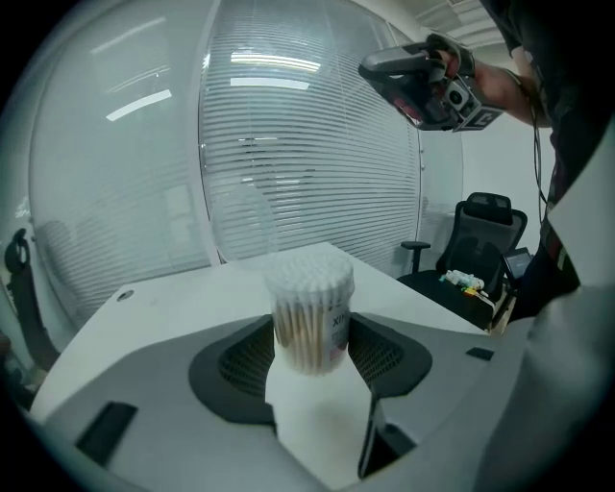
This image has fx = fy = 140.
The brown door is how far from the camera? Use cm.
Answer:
Brown door not found
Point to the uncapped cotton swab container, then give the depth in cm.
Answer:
(309, 308), 6.5cm
